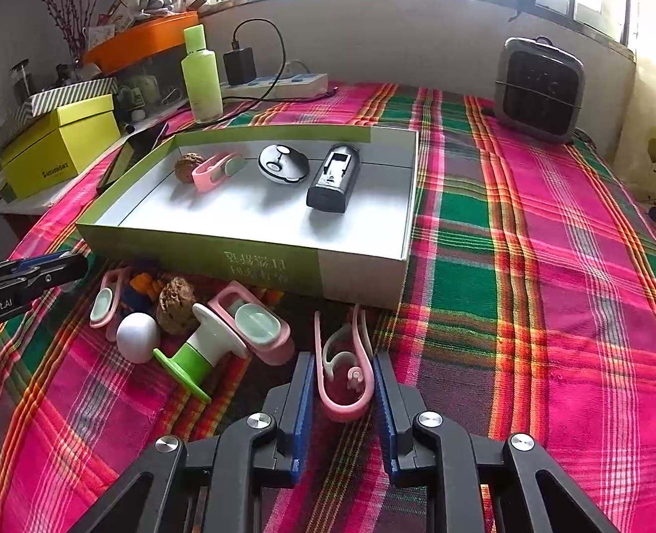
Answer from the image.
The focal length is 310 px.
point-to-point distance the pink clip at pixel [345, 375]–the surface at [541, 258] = 5.9 in
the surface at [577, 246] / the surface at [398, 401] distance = 7.7 in
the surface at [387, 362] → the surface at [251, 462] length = 2.4 in
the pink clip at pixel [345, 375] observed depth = 4.5 in
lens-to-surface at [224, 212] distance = 8.6 in
